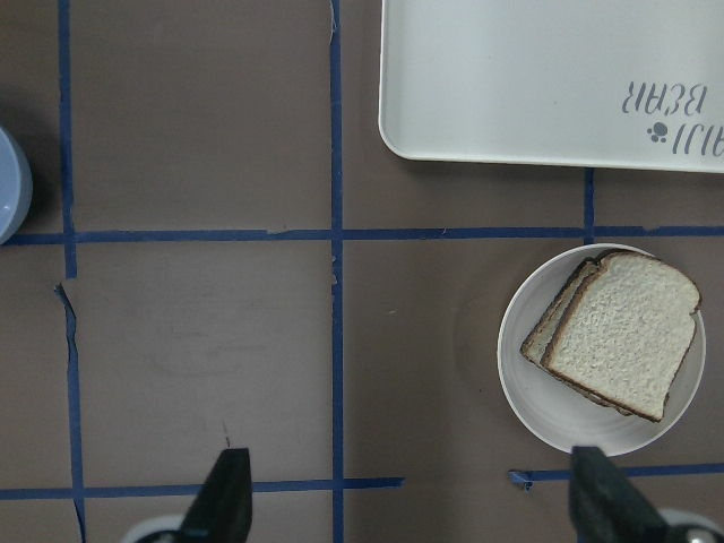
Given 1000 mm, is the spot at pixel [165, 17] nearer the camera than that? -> yes
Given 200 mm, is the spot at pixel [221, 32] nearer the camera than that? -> no
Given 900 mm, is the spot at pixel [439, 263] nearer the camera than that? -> yes
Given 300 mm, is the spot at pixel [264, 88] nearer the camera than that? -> no
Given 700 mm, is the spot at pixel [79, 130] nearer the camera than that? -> yes
